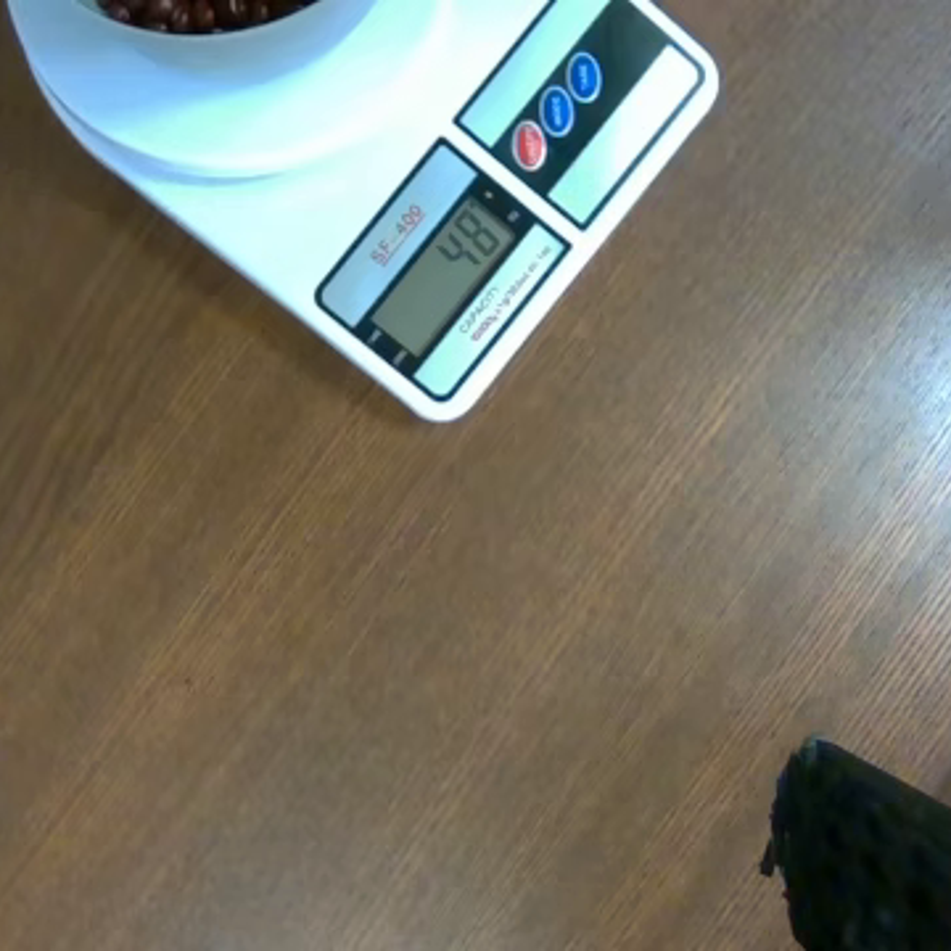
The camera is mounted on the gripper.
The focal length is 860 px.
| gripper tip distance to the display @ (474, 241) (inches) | 8.5 |
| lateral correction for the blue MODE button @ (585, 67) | right |
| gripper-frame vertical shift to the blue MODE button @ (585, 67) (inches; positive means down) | -2.8 |
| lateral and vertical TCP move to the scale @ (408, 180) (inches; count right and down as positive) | [+0.3, -1.4] |
